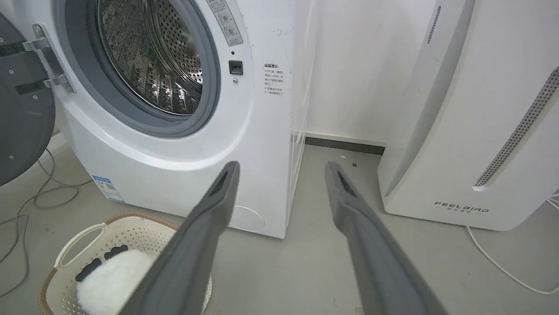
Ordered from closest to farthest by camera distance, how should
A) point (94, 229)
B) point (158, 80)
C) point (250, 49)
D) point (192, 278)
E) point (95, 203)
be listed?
1. point (192, 278)
2. point (250, 49)
3. point (94, 229)
4. point (158, 80)
5. point (95, 203)

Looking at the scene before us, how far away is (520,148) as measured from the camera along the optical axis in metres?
0.452

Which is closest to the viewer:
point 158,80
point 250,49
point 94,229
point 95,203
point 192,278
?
point 192,278

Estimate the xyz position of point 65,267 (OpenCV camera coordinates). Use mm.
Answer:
(-443, 232, 422)

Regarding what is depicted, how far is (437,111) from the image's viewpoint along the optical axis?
497mm

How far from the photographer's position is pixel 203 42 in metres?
0.339

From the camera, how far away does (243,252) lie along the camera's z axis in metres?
0.603

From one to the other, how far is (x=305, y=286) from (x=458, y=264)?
438 mm

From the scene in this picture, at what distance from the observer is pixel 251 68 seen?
0.346 metres

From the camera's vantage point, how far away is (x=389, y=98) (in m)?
0.802

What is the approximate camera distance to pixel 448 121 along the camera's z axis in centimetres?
46.1

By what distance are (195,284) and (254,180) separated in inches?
16.49

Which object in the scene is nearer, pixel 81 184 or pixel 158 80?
pixel 158 80

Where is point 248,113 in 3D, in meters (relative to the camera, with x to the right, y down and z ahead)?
(-0.057, -0.078, 0.397)

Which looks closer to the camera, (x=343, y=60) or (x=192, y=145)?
(x=192, y=145)

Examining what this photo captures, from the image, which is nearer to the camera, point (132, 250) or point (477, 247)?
point (132, 250)

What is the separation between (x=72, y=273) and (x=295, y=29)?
2.094 feet

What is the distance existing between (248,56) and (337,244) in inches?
21.81

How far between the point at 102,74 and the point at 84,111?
0.102 meters

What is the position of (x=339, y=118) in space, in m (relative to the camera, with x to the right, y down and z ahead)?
(0.253, -0.157, 0.906)

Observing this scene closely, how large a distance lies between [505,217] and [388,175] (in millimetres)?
342

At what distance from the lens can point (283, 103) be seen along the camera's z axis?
0.351 m

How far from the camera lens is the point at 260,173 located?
46.2cm
